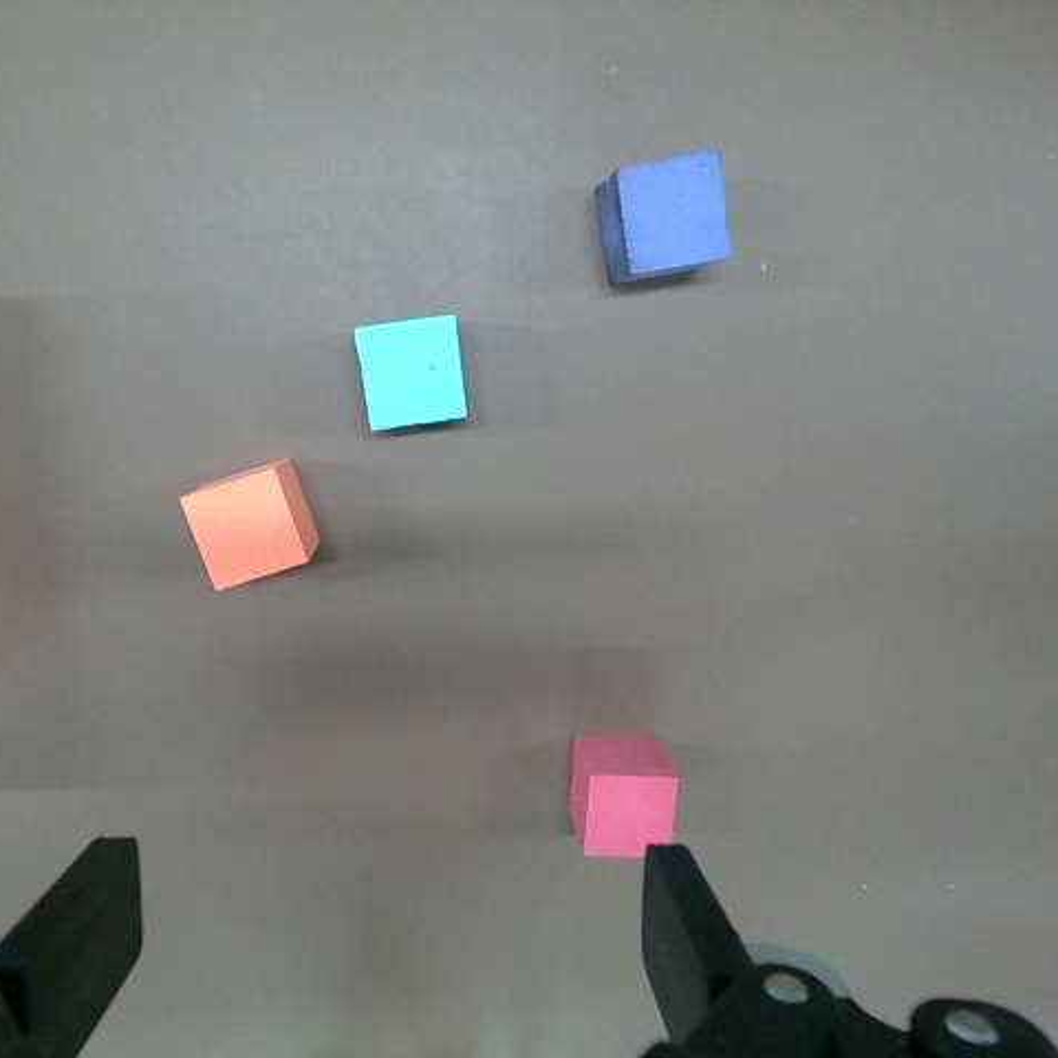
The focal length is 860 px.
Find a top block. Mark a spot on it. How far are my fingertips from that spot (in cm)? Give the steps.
Where the fingertips would meet: pixel (396, 861), depth: about 16.4 cm
Top block: pixel (660, 208), depth: about 47.4 cm
Ahead = object depth - fingertip depth = 47.4 - 16.4 = 31.0 cm
Right of the fingertips: about 12.7 cm
Down from the fingertips: about -24.6 cm
Total distance = sqrt(ahead^2 + right^2 + down^2) = sqrt(31.0^2 + 12.7^2 + (-24.6)^2) = 41.6 cm
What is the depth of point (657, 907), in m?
0.143
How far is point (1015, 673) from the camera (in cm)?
60.4
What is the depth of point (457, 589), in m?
0.581
